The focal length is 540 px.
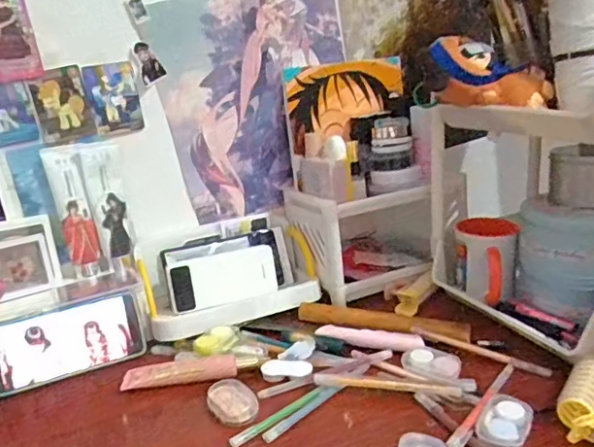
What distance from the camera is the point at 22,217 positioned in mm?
671

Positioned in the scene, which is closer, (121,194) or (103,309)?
(103,309)

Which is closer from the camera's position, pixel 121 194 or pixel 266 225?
pixel 121 194

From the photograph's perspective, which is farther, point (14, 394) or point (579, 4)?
point (14, 394)

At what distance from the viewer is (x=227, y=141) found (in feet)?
2.510

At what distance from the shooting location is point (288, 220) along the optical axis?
81.1 centimetres

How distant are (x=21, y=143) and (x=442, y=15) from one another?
635 mm

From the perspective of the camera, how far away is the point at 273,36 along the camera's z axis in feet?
2.482

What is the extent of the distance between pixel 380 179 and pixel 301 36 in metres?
0.234

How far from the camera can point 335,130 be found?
80.5 centimetres

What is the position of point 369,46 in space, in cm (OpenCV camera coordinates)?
(11.0, -26.9, 82.0)

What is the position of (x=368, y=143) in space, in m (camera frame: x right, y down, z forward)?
(0.104, -0.116, 0.786)

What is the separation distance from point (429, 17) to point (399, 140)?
0.234 metres

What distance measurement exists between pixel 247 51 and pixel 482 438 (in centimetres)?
55.5

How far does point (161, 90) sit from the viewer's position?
709 millimetres

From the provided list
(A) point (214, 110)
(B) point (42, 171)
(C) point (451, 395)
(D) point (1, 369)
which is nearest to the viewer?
(C) point (451, 395)

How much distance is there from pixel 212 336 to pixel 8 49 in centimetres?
40.6

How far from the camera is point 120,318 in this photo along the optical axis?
64.6 cm

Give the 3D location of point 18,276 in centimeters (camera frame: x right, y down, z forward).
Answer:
(-34.1, 6.5, 66.2)

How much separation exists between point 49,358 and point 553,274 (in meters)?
0.587

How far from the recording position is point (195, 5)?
0.695m

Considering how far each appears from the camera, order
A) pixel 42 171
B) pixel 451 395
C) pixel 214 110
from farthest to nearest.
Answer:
1. pixel 214 110
2. pixel 42 171
3. pixel 451 395

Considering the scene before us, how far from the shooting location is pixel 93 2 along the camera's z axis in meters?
0.649
